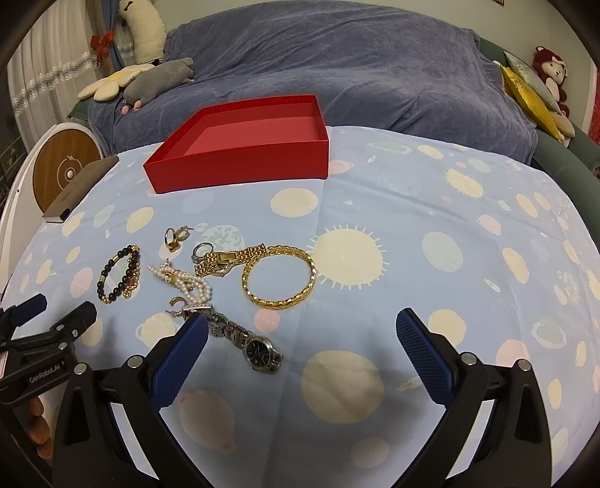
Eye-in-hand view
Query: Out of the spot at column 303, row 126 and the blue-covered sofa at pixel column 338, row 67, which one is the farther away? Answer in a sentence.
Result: Depth comparison of the spot at column 303, row 126 and the blue-covered sofa at pixel column 338, row 67: the farther is the blue-covered sofa at pixel column 338, row 67.
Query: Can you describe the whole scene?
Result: A table with a pale blue, spotted cloth holds an open red box and a group of jewellery, including bracelets and a silver-toned watch. Behind it is a sofa draped with a blue-grey cover, with stuffed toys and cushions at its ends. Black gripper jaws with dark blue pads reach in from the bottom of the view.
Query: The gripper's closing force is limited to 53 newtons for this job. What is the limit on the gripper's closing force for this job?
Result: The closing force is limited to 53 newtons.
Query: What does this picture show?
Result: It shows several pieces of jewellery and an open red box on a table with a light blue patterned cloth, in front of a covered sofa.
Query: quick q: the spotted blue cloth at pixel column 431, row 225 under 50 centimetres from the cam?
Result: yep
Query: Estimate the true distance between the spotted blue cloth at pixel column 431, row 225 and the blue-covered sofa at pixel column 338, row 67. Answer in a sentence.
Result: The distance of the spotted blue cloth at pixel column 431, row 225 from the blue-covered sofa at pixel column 338, row 67 is about 100.6 centimetres.
